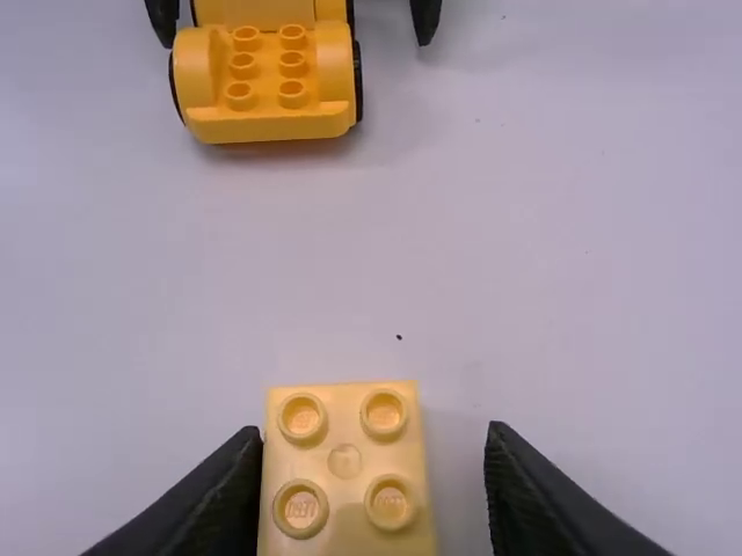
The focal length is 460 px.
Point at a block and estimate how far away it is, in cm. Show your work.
Position in the image: (343, 492)
Edges: (263, 468), (426, 468)
Apparent span = 426 - 263 = 163 px
True span: about 3.1 cm
Distance = focal length * true span / apparent span = 460 * 3.1 / 163 = 8.7 cm
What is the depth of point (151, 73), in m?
0.185
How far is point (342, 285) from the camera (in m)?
0.132
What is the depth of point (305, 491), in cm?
8.4
